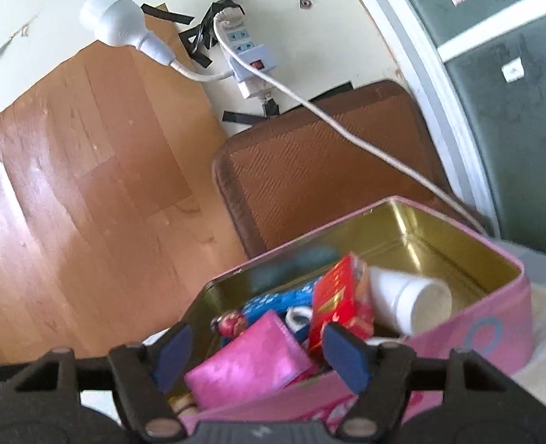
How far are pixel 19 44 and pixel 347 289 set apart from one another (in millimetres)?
768

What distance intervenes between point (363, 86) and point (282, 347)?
1.453 feet

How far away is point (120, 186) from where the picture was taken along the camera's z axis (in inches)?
20.11

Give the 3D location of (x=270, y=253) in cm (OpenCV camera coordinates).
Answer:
(-0.3, 4.5, 47.3)

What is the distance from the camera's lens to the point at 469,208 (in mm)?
495

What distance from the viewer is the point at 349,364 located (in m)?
0.103

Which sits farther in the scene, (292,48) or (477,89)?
(292,48)

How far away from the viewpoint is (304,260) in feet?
1.558

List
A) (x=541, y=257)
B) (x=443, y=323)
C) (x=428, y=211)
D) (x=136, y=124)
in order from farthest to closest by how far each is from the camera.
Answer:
(x=136, y=124)
(x=428, y=211)
(x=541, y=257)
(x=443, y=323)

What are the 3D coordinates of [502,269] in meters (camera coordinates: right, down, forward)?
(0.162, 0.029, 0.192)

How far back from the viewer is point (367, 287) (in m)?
0.273

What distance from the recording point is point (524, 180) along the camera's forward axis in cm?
36.3

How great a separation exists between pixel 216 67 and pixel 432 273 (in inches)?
17.66

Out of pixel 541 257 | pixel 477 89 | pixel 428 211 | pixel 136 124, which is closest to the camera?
pixel 541 257

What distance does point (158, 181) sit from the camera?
51.7 centimetres

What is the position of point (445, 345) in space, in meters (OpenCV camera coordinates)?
(0.097, 0.066, 0.157)

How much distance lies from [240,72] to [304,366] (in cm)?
39.6

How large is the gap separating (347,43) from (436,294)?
18.29 inches

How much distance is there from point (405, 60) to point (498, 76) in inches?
7.87

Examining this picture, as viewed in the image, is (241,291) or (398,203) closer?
(398,203)

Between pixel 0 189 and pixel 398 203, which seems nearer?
pixel 398 203

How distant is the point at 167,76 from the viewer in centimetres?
49.2

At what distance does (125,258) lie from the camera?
1.763 feet
